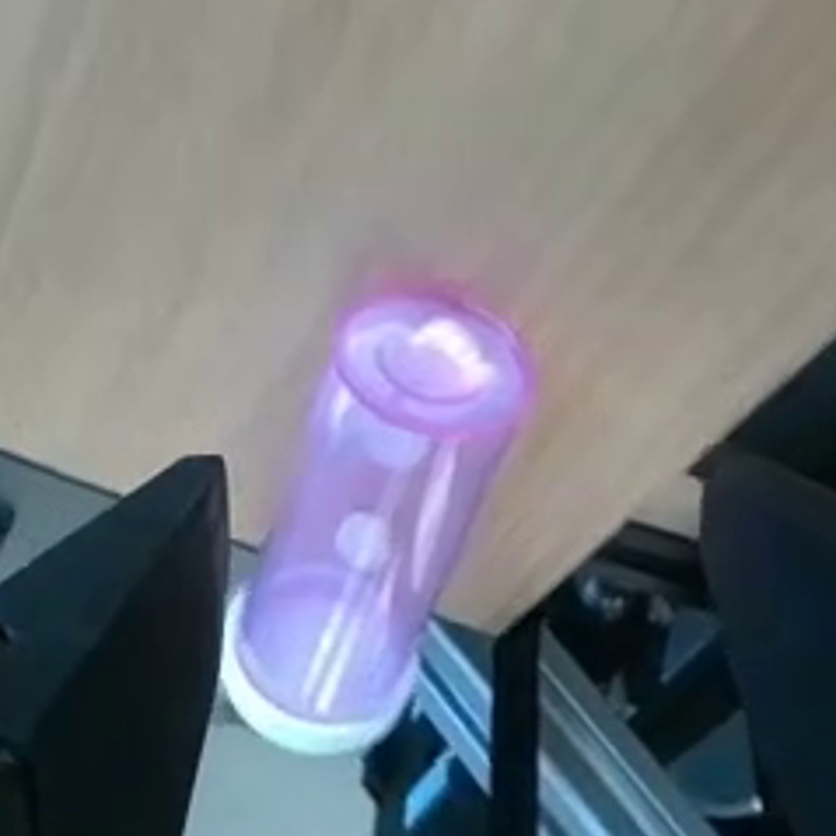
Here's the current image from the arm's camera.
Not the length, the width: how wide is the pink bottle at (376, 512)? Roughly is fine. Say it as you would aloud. two centimetres
